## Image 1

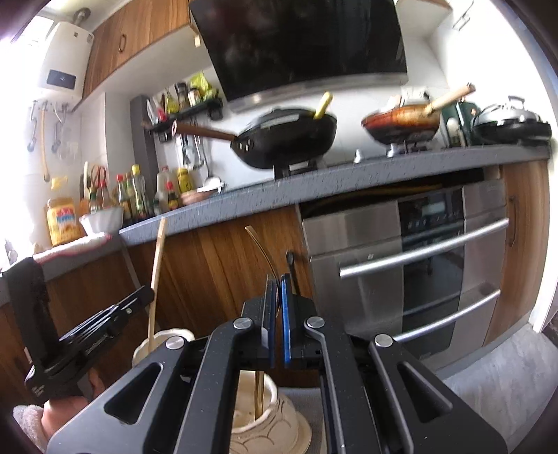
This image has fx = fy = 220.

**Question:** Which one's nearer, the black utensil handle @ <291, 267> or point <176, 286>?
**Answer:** The black utensil handle @ <291, 267>

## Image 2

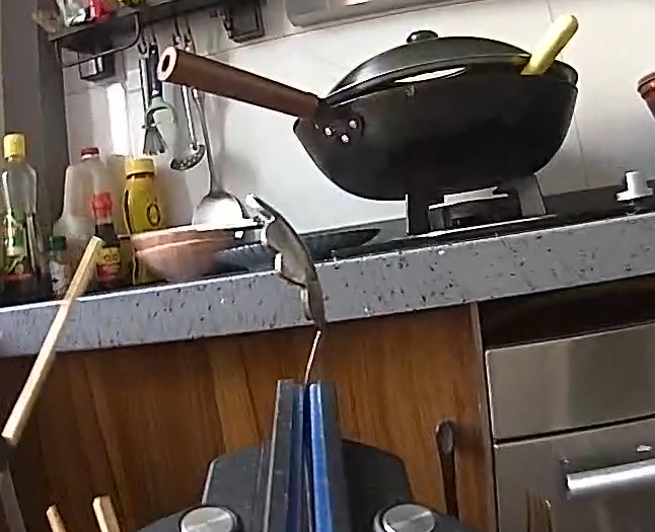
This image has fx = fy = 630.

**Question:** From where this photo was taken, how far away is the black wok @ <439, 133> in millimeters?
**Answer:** Around 627 mm

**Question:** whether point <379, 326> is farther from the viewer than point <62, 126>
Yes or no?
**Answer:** No

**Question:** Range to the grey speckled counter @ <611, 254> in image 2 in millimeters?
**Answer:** Around 416 mm

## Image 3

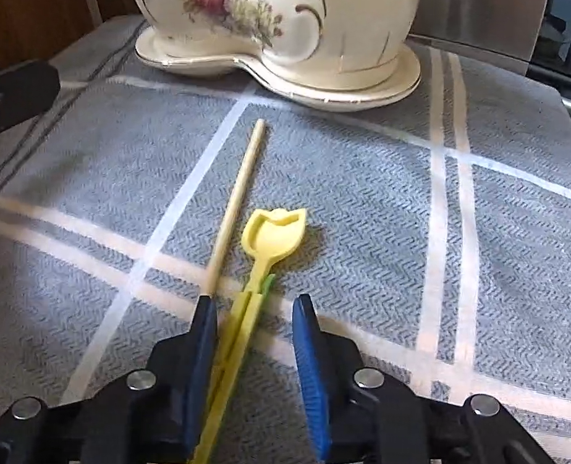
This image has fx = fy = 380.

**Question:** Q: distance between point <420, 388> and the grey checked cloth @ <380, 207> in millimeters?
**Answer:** Around 78 mm

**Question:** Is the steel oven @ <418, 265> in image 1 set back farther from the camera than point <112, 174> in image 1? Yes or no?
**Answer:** No

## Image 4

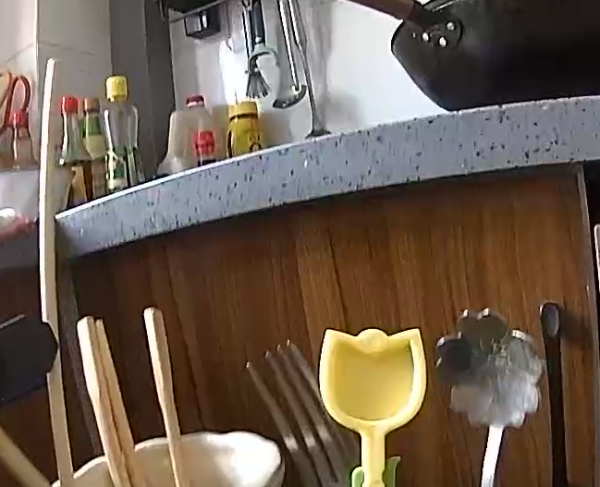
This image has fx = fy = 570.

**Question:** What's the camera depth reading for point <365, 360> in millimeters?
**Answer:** Around 147 mm

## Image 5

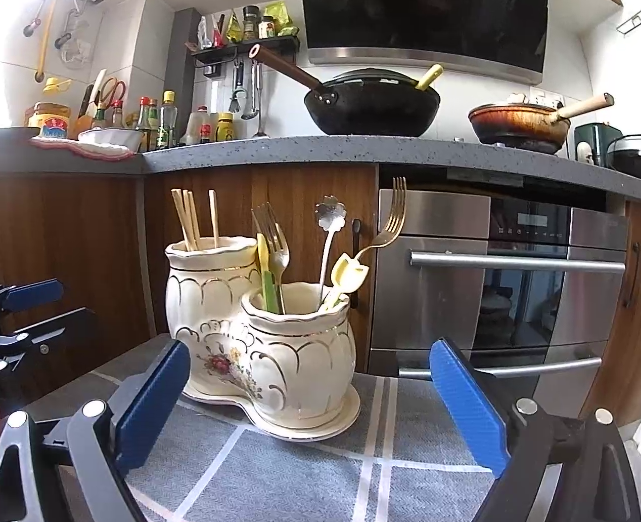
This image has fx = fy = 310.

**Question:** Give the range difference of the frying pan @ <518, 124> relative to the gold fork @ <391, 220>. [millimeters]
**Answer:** Around 370 mm

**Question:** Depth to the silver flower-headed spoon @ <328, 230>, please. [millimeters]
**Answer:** Around 244 mm

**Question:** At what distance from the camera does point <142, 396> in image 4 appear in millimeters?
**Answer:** Around 516 mm

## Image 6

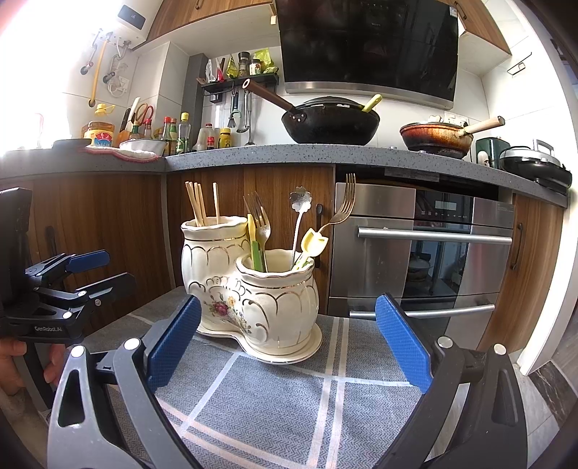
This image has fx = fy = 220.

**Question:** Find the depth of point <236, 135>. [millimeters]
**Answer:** Around 1040 mm

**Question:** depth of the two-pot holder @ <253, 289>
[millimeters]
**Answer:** Around 201 mm

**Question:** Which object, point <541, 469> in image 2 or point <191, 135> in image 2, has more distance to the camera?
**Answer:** Point <191, 135> in image 2

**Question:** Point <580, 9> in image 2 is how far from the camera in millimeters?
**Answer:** Around 960 mm

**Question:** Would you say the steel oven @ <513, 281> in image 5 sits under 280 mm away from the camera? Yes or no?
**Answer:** No

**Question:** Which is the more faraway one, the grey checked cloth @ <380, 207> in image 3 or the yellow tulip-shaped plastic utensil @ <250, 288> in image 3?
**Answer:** The grey checked cloth

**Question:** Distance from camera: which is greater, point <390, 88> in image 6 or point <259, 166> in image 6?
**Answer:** Point <390, 88> in image 6

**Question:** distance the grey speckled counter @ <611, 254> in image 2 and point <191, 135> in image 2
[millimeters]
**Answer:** Around 807 mm

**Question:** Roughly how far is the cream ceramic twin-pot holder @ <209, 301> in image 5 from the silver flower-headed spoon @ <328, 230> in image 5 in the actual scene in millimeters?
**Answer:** Around 108 mm

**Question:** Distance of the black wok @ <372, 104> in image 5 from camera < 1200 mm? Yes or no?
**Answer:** Yes

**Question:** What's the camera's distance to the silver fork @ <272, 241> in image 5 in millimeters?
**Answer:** Around 266 mm

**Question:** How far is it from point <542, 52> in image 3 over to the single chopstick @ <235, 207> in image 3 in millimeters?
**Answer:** Around 518 mm

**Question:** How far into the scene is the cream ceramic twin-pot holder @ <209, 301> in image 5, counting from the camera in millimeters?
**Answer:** Around 228 mm

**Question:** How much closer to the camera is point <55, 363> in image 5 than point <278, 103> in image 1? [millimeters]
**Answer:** 549 mm

